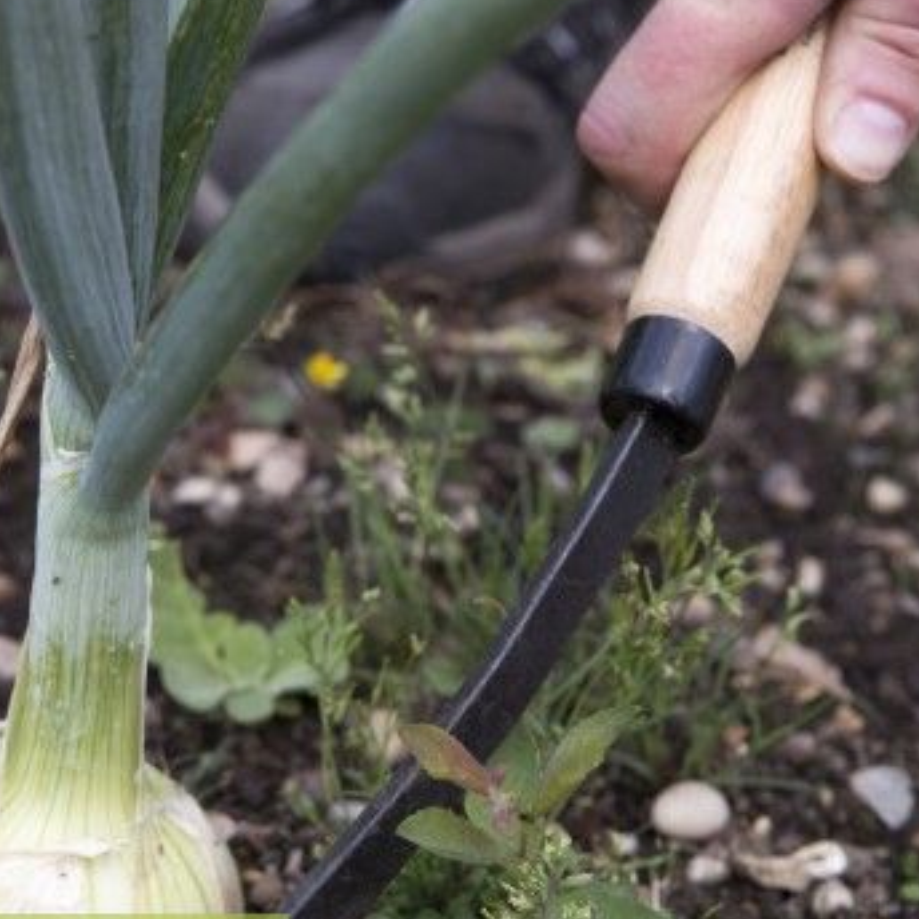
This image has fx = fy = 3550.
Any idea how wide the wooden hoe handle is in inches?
Approx. 1 inch

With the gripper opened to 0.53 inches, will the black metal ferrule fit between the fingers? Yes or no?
No

